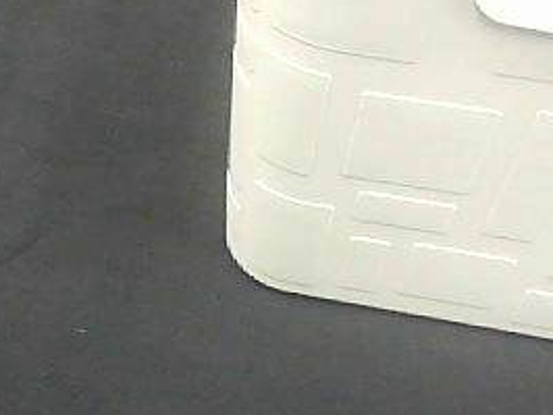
Question: distance from camera to point (x=371, y=119) in millimetres?
Answer: Roughly 371 mm.

Question: Okay, point (x=42, y=69) versus point (x=46, y=308): which one's closer to the camera?
Answer: Point (x=46, y=308), by the look of it.

Question: Camera-to-point (x=167, y=54) range in millimetres?
Answer: Maybe 576 mm.

Question: At what distance from the camera does point (x=260, y=214) appear in millimetres?
Answer: 426 mm.

Question: What's the straight distance from point (x=167, y=54) over to point (x=483, y=40) in millimetres?
Answer: It's about 270 mm.

Question: What distance separates point (x=499, y=119) from the camera in millimetres?
Answer: Somewhere near 363 mm.

Question: Give the depth of point (x=483, y=40) relative to the camera. (Unit: millimetres)
Answer: Close to 338 mm.

Question: So how far is point (x=46, y=308) from point (x=371, y=119) in millimetres?
Answer: 169 mm or so.

